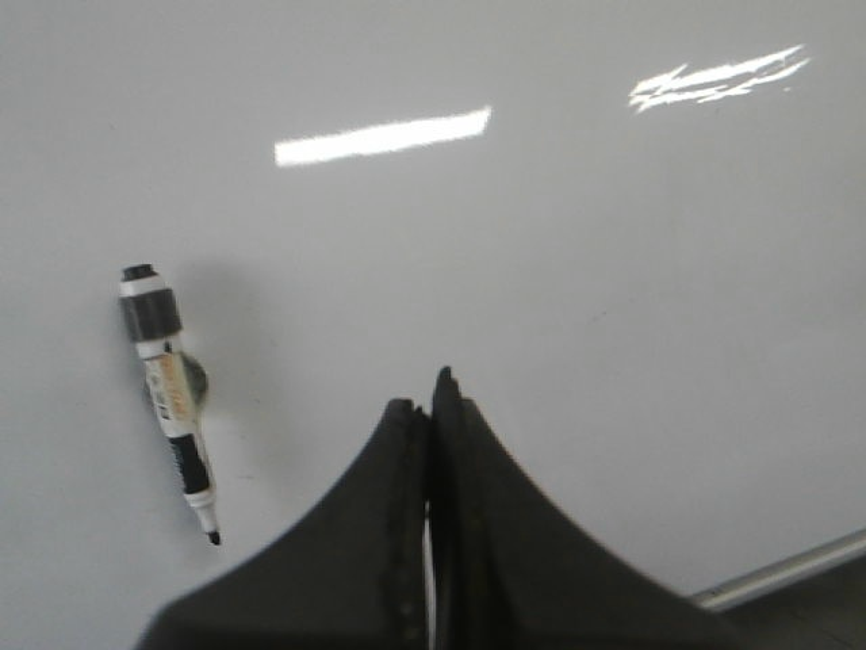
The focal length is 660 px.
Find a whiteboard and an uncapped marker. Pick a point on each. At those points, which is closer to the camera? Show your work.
Whiteboard: pixel (609, 299), depth ≈ 39.8 cm
Uncapped marker: pixel (171, 383), depth ≈ 31.5 cm
Compare the depths: 31.5 < 39.8
Answer: uncapped marker
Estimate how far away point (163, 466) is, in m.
0.343
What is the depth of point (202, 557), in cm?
35.4
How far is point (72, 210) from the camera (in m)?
0.319
